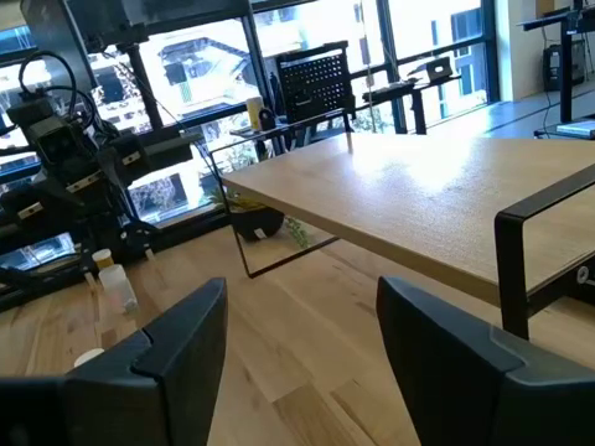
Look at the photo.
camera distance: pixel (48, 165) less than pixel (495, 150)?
No.
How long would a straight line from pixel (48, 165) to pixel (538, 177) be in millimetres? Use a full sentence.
Pixel (48, 165) and pixel (538, 177) sit about 535 millimeters from each other.
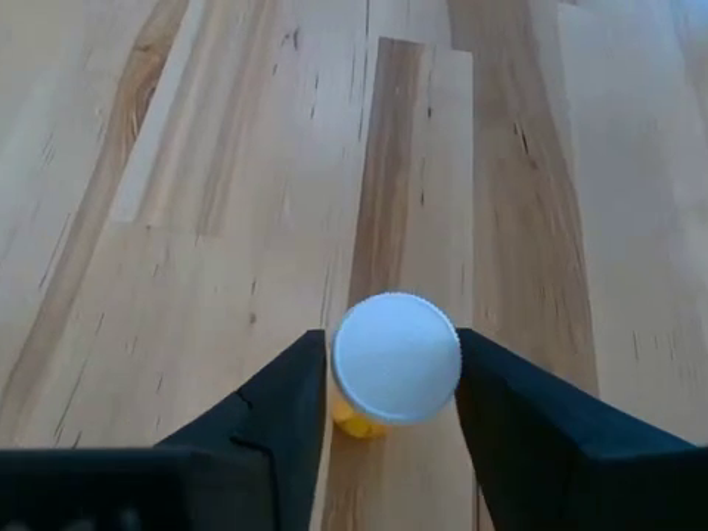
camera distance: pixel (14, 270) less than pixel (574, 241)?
Yes.
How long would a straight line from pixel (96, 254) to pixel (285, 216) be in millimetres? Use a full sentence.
Pixel (96, 254) and pixel (285, 216) sit about 66 millimeters from each other.
